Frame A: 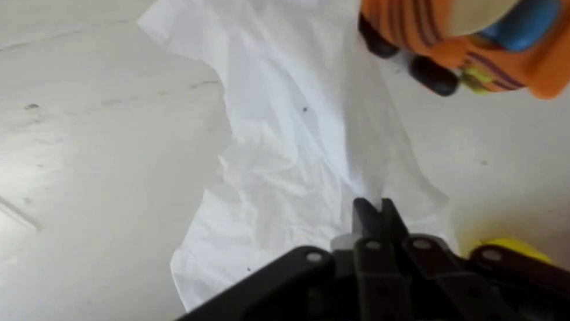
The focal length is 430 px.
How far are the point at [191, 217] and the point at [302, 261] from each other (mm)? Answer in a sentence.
Going straight from the point at [191, 217] to the point at [302, 261] covers 164 millimetres.
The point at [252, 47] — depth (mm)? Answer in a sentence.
From where the picture was taken, the point at [252, 47] is about 190 millimetres away.
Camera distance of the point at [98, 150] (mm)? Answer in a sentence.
Relative to the camera, the point at [98, 150] sits at a depth of 237 millimetres.
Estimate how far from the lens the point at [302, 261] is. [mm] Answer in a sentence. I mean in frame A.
Looking through the camera, the point at [302, 261] is about 117 millimetres away.
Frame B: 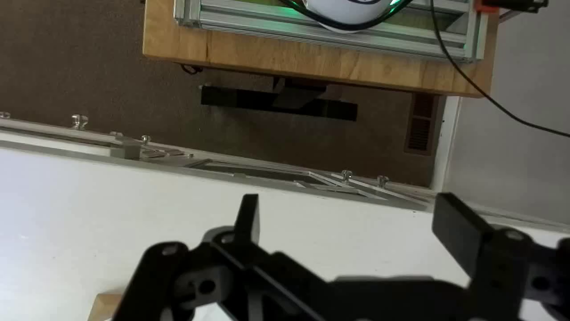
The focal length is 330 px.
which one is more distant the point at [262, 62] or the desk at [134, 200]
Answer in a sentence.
Of the pair the point at [262, 62] and the desk at [134, 200], the one farther out is the point at [262, 62].
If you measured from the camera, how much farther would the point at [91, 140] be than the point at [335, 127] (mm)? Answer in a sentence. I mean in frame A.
Relative to the point at [335, 127], the point at [91, 140] is further back by 69 millimetres.
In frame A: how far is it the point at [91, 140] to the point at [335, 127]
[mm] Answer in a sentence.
Between the point at [91, 140] and the point at [335, 127], the distance is 142 millimetres.
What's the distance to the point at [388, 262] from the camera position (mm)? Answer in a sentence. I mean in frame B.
In camera coordinates, the point at [388, 262] has a depth of 341 millimetres.
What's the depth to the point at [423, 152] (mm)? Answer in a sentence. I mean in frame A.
From where the picture was taken, the point at [423, 152] is about 273 millimetres away.
